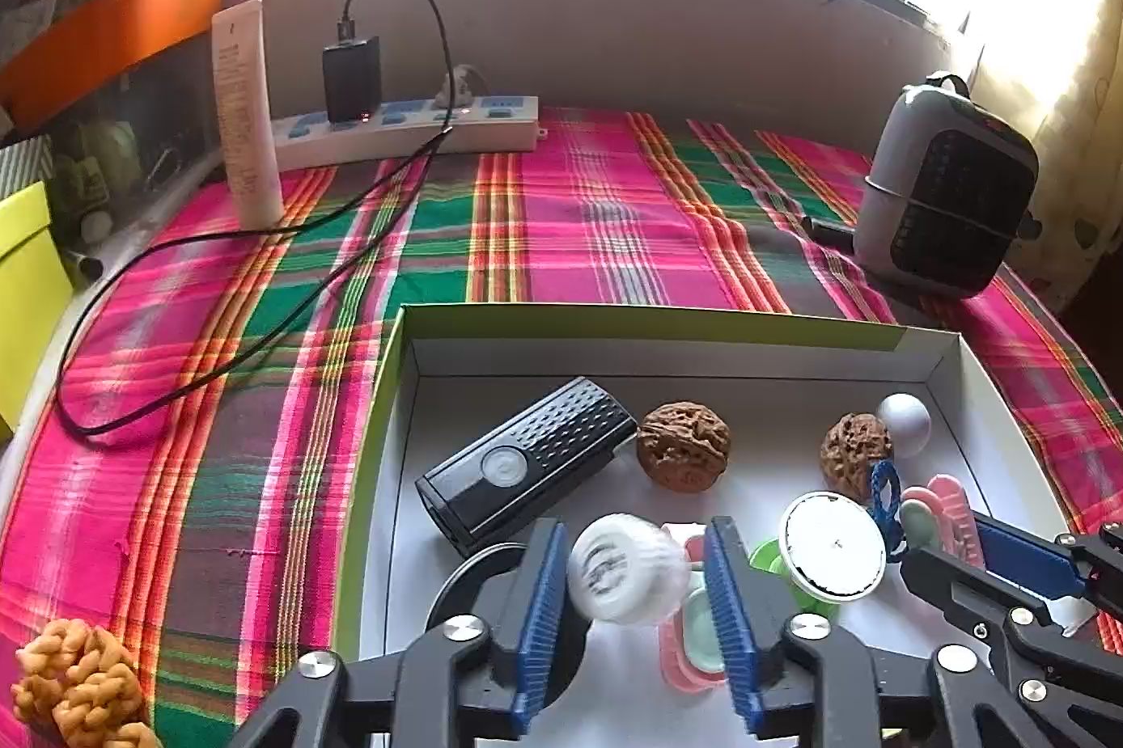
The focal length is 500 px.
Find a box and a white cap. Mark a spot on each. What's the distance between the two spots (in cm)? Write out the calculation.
Box: pixel (674, 329), depth ≈ 17.9 cm
White cap: pixel (621, 568), depth ≈ 10.5 cm
Difference in the image plane ≈ 6.5 cm
Depth difference = 17.9 − 10.5 = 7.4 cm
Straight-line distance = √(difference in the image plane² + depth difference²) = √(6.5² + 7.4²) = 9.8 cm
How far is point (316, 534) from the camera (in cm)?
13.3
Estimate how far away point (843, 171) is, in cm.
43.3
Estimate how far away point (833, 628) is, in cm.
7.6
